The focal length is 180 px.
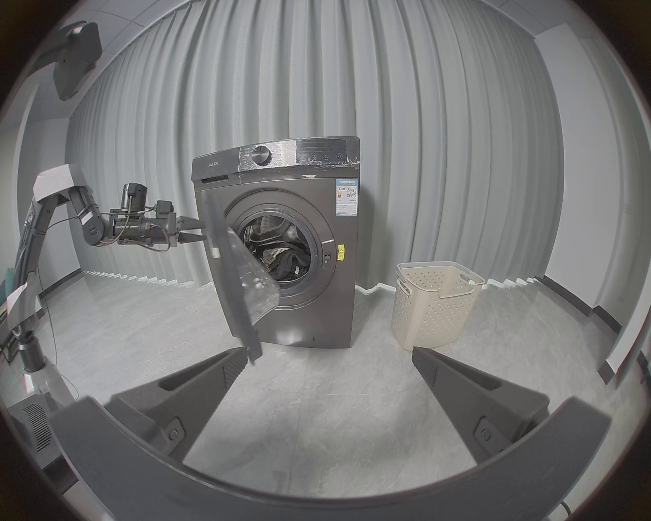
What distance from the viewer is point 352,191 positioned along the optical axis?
1.639 feet

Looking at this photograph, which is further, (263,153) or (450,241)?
(450,241)

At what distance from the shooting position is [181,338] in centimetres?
75.2

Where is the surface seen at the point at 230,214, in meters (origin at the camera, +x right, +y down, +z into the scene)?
(-0.331, -0.162, 0.561)

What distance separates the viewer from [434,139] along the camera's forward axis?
2.735ft

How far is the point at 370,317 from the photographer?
0.97 meters

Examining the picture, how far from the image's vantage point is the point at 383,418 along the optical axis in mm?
454

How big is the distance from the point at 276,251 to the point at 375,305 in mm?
682

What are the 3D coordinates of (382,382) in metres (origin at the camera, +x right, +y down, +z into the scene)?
(0.227, 0.482, 0.593)

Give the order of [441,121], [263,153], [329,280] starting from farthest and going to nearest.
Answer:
1. [441,121]
2. [329,280]
3. [263,153]

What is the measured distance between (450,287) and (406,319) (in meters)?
0.37

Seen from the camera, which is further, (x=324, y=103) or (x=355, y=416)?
(x=324, y=103)

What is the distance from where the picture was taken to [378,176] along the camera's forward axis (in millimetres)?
948

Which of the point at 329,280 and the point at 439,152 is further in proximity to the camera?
the point at 439,152

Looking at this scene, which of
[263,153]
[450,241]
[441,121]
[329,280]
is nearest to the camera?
[263,153]

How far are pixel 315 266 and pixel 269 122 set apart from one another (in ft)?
2.96

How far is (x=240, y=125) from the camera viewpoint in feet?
2.74

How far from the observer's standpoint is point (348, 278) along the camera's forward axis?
0.61m

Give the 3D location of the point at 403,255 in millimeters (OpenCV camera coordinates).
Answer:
(530, -36, 1138)

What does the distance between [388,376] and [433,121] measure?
138.4cm

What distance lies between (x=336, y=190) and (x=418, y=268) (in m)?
0.59

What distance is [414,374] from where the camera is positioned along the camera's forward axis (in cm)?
60.4

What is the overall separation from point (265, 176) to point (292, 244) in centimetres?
41.0
